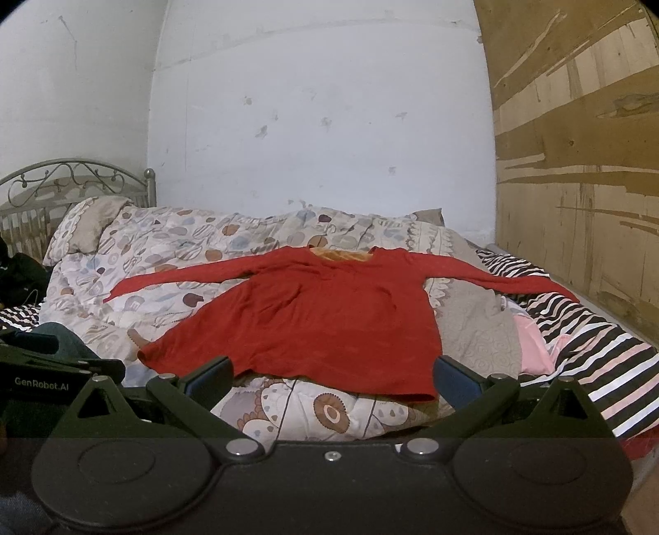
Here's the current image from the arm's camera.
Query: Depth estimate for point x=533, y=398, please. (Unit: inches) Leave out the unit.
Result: 2.9
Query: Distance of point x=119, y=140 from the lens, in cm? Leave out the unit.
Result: 153.1
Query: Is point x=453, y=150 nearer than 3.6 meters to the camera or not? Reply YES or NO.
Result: YES.
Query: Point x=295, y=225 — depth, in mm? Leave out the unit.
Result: 928
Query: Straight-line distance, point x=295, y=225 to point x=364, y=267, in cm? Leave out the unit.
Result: 35.1
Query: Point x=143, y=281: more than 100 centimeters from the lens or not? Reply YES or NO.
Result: NO.
